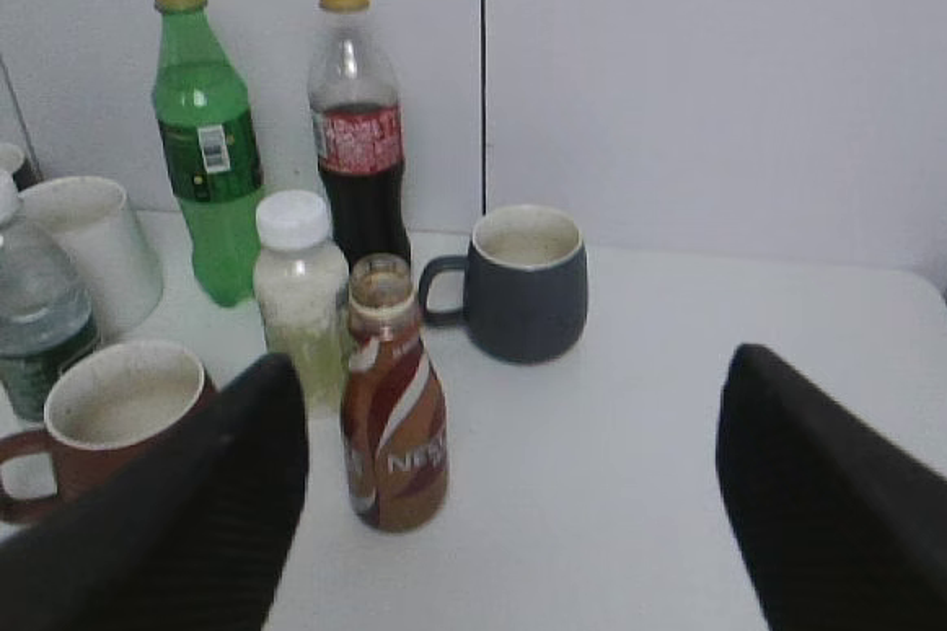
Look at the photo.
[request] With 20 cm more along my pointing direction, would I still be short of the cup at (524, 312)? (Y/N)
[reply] Y.
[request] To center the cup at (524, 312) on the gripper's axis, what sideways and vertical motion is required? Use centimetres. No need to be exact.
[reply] right 1 and down 18
